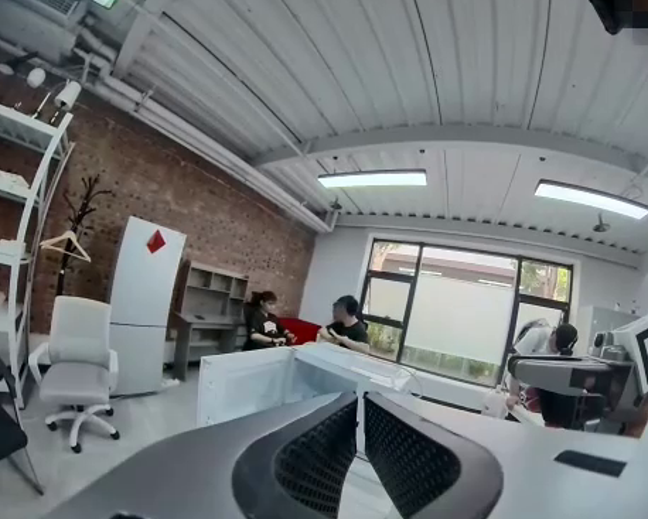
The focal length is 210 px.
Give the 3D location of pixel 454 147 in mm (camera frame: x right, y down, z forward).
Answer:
(1074, -1004, 1549)

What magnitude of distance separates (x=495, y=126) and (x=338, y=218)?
3.16 metres

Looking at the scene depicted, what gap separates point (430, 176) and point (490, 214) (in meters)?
1.17

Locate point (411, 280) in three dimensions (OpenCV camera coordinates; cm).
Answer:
(152.4, 35.7, 354.0)

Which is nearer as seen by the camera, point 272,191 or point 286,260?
point 272,191

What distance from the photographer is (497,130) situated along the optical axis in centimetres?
130.4

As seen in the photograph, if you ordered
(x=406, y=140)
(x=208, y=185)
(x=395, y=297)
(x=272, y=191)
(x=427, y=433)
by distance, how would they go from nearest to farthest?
(x=427, y=433) < (x=406, y=140) < (x=208, y=185) < (x=272, y=191) < (x=395, y=297)

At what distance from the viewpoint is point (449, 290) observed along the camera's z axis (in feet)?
10.31

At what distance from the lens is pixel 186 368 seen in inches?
80.52

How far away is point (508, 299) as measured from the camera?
8.467ft

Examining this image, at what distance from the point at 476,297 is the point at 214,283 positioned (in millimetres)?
3902

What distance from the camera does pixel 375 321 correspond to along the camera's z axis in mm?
3700

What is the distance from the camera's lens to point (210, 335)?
269.9 cm

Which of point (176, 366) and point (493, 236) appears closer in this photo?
point (176, 366)

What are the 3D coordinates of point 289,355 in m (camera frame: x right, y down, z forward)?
(-0.140, 0.361, 0.768)

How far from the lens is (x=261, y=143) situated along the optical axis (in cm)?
266.5

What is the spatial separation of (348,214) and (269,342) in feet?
9.29

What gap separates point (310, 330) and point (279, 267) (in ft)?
4.00

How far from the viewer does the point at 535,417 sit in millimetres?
743

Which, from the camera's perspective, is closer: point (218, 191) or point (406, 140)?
point (406, 140)

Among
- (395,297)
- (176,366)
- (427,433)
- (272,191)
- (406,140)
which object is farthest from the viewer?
(395,297)

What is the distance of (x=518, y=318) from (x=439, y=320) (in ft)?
4.31

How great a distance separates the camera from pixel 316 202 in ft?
13.51
